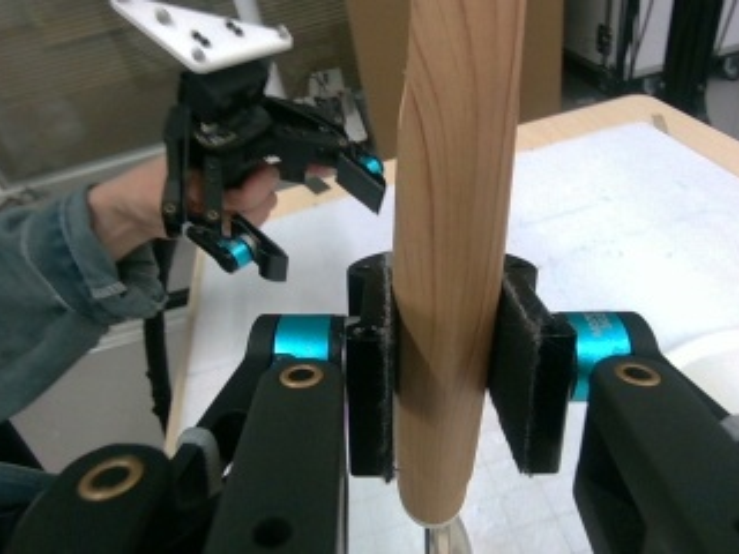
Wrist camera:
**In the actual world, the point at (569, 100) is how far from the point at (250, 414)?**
230.0 centimetres

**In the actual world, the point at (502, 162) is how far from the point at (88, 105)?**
282.5 centimetres

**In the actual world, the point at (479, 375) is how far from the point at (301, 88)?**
255.0 centimetres

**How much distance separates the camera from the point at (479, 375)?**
9.2 centimetres

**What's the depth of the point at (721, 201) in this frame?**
42.0 centimetres

